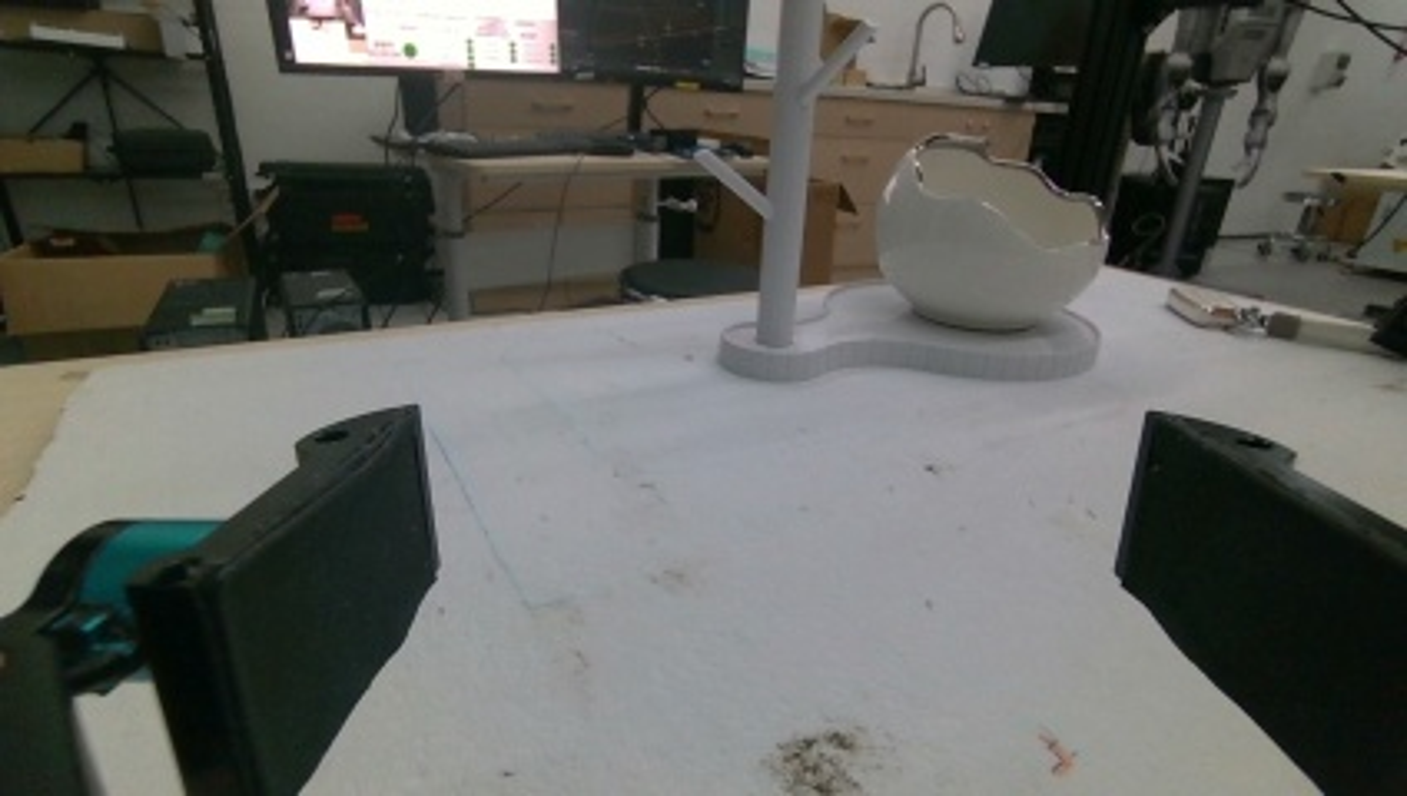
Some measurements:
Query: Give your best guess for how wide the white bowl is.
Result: My estimate is 122 millimetres.
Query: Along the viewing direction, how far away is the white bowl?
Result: Estimated at 387 millimetres.
